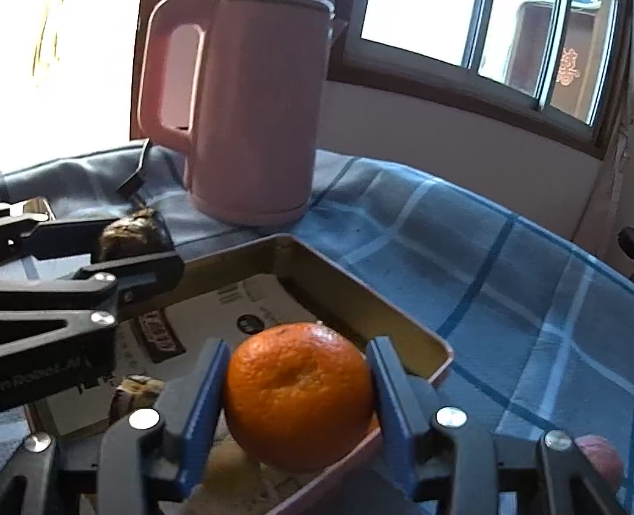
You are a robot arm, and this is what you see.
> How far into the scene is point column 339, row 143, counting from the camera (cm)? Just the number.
117.7
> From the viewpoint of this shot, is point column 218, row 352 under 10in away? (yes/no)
yes
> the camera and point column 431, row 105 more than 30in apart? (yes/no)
yes
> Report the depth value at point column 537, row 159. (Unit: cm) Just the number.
154.1
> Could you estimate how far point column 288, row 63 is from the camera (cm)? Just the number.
30.4
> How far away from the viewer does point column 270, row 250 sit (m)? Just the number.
0.265
